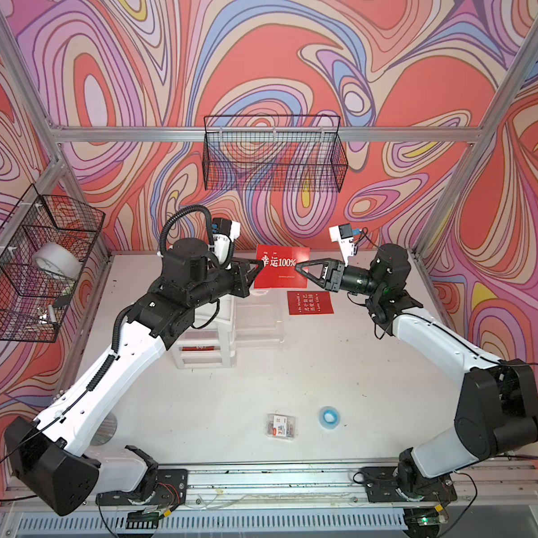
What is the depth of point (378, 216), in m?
1.161
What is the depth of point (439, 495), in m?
0.734
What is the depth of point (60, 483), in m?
0.384
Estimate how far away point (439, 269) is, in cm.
115.2
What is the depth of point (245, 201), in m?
1.113
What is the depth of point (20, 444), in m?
0.391
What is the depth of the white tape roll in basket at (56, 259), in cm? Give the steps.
Actual span ~ 11.7 cm
Endpoints: (33, 250), (80, 268)
Span in pixels = sqrt((80 - 33)**2 + (268 - 250)**2) = 50 px
Focal length ~ 330 px
Distance = focal length * actual span / span in pixels = 330 * 11.7 / 50 = 77.2 cm
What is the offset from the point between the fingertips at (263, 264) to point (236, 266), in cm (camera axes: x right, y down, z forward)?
-5.3, 0.9, -9.7
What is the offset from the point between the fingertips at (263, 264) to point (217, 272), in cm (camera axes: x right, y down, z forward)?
-8.9, 2.0, -8.9
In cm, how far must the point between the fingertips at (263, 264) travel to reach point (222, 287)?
13.1
